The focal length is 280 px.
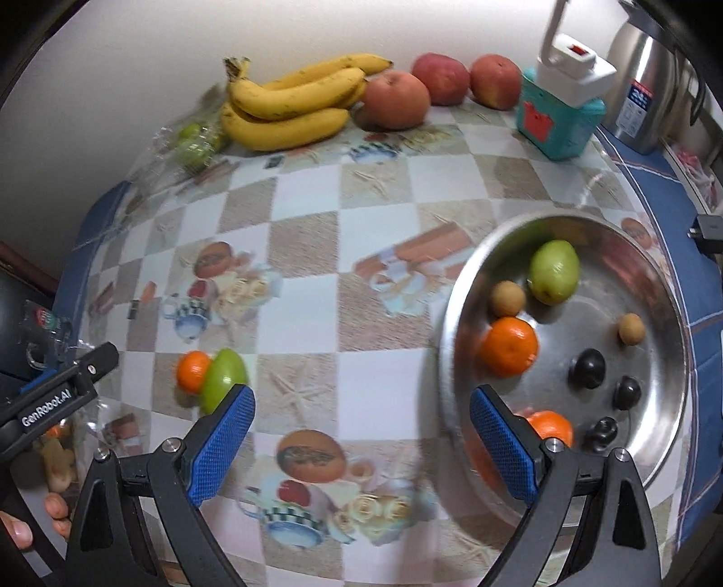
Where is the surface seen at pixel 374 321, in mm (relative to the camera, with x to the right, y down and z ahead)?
(10, 8, 194)

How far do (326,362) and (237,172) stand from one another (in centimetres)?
25.3

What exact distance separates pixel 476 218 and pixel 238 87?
1.016 ft

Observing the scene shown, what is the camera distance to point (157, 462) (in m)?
0.055

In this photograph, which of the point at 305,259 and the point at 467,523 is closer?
the point at 467,523

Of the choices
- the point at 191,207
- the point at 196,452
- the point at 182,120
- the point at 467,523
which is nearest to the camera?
the point at 196,452

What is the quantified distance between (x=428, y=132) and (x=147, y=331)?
1.216 feet

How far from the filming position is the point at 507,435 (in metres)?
0.075

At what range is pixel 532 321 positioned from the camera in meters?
0.171

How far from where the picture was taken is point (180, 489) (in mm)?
48

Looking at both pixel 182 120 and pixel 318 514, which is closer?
pixel 318 514

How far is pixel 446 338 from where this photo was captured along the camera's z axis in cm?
15.0

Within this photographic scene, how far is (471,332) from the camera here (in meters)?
0.165

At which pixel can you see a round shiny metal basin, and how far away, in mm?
[457, 290], 158 mm

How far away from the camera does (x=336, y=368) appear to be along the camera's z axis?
18.9 cm

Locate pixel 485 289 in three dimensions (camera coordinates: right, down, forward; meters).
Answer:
(0.082, -0.014, 0.168)

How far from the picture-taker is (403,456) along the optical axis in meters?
0.161

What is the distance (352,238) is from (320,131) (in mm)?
145
